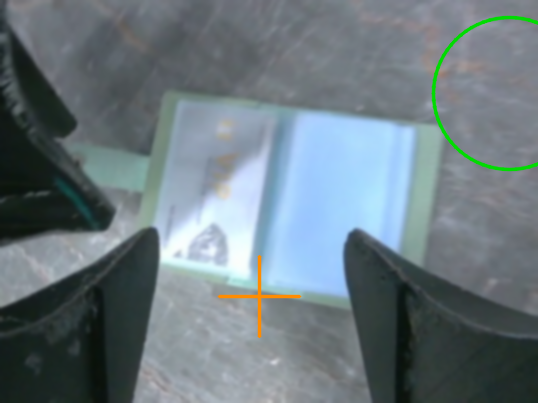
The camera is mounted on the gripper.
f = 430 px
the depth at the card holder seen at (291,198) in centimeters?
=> The card holder seen at (291,198) has a depth from the camera of 23.4cm.
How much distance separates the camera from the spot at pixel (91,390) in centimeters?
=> From where the picture was taken, the spot at pixel (91,390) is about 8.8cm away.
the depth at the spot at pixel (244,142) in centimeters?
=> The z-distance from the camera to the spot at pixel (244,142) is 24.0cm.
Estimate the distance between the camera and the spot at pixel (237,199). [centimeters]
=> The depth of the spot at pixel (237,199) is 23.8cm.
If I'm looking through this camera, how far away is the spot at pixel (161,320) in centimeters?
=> From the lens, the spot at pixel (161,320) is about 25.0cm away.
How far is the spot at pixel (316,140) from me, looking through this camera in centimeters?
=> The distance from the camera to the spot at pixel (316,140) is 23.3cm.
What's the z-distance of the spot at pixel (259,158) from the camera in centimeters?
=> The spot at pixel (259,158) has a depth from the camera of 23.8cm.
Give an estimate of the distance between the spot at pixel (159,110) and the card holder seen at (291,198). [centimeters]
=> The distance separating the spot at pixel (159,110) and the card holder seen at (291,198) is roughly 9.7cm.
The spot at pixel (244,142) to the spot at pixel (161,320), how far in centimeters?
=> Measured in 3D, the distance from the spot at pixel (244,142) to the spot at pixel (161,320) is 11.4cm.
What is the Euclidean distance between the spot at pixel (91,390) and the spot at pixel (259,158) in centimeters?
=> Straight-line distance, the spot at pixel (91,390) to the spot at pixel (259,158): 16.6cm.
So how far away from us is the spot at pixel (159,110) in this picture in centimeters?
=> The distance between the lens and the spot at pixel (159,110) is 25.7cm.
